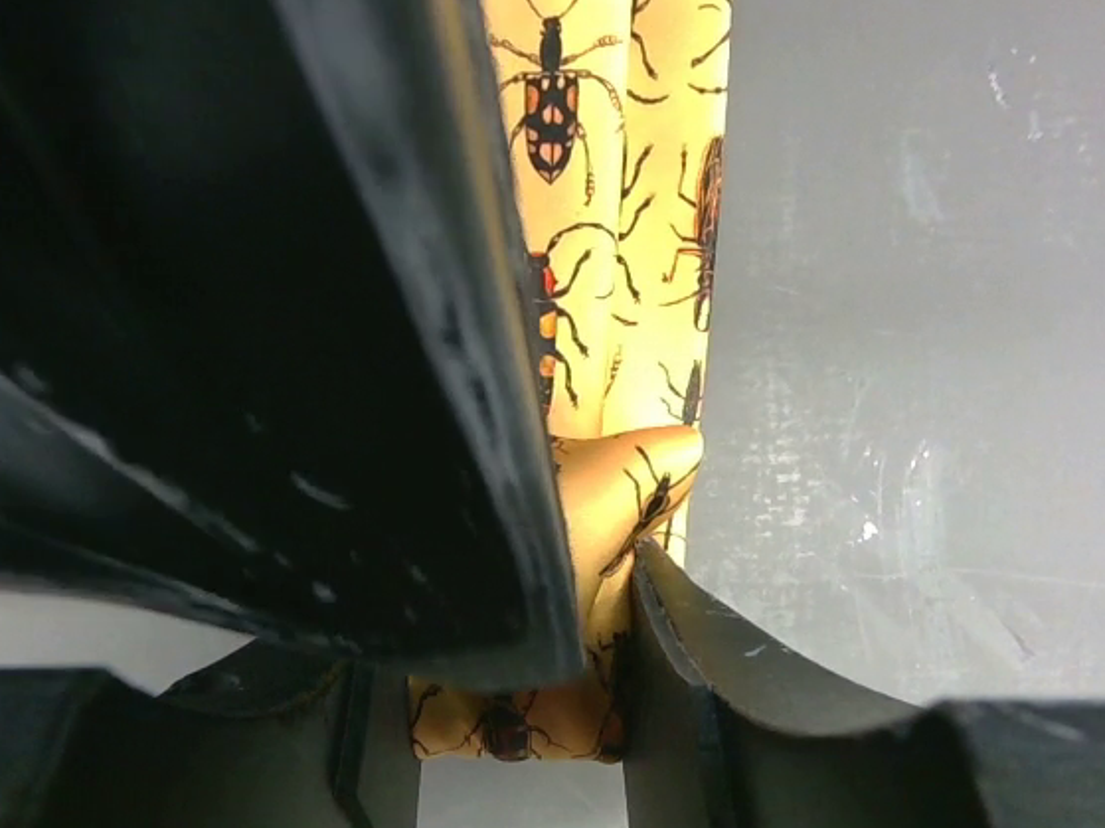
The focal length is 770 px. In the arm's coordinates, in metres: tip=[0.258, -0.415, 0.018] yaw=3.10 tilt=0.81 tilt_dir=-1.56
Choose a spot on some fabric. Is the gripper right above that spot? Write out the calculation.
Fabric: pixel (611, 52)
Going straight down, the gripper lands at: (523, 539)
Gap right in the picture ≈ 0.016 m
Gap up in the picture ≈ 0.079 m
Picture right, in the arm's axes = (cos(yaw), sin(yaw)) = (cos(3.10), sin(3.10)) = (-0.999, 0.042)
Picture up, in the arm's axes = (-sin(yaw), cos(yaw)) = (-0.042, -0.999)
Move = gap right · picture right + gap up · picture up = 0.016 · (-0.999, 0.042) + 0.079 · (-0.042, -0.999) = (-0.019, -0.078) m
Target = tip + move = (0.258, -0.415) + (-0.019, -0.078) = (0.239, -0.493) m
Distance to move = √((-0.019)² + (-0.078)²) = 0.080 m
Lined up (within 0.02 m)? 0.080 ≥ 0.02, so no
